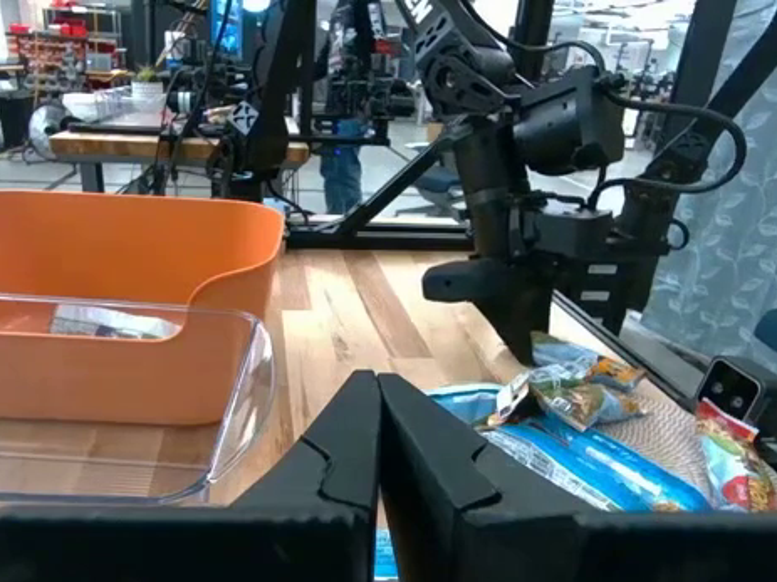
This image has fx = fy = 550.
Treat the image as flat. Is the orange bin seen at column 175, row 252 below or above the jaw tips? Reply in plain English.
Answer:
The orange bin seen at column 175, row 252 appears above the jaw tips in the image.
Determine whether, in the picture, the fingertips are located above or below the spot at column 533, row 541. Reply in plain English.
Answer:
In the picture, the fingertips are above the spot at column 533, row 541.
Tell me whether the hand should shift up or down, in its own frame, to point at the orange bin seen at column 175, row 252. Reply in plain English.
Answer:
In gripper coordinates, pointing straight at the orange bin seen at column 175, row 252 requires the gripper to move down.
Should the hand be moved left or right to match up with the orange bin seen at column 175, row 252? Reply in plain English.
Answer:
Compared with the jaws, the orange bin is off to the left.
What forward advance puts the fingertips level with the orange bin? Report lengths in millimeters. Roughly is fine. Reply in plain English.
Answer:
The axial distance from the jaws to the orange bin is 400 millimeters.
